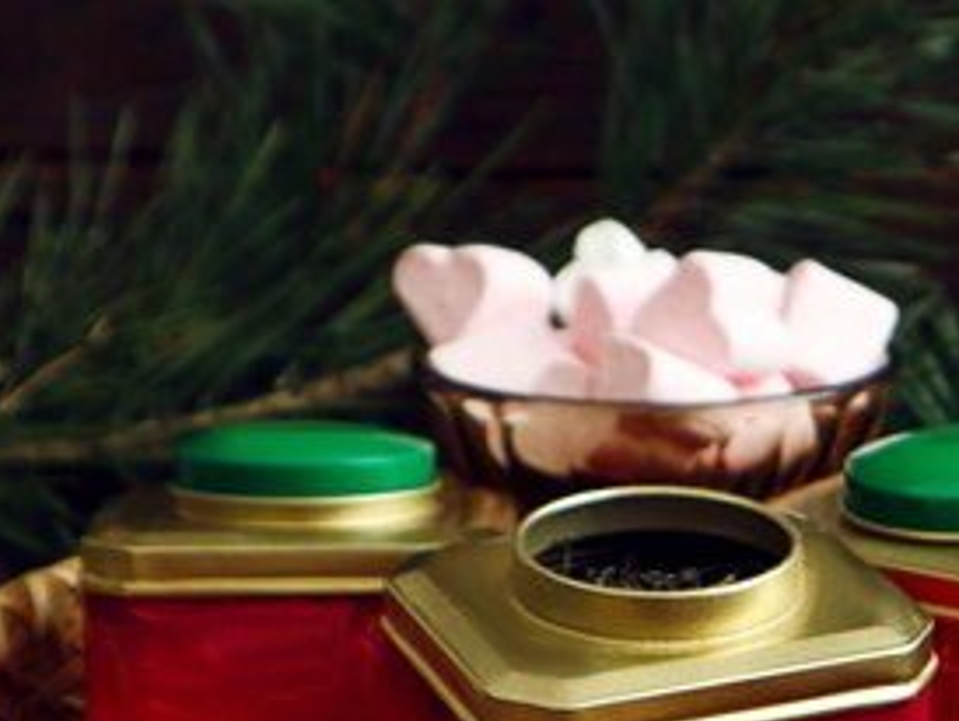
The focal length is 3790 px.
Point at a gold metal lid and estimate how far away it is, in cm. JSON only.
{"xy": [656, 635], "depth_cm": 57.5}
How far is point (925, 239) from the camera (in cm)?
88.1
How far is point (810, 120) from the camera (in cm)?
76.7
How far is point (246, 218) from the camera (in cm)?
75.2
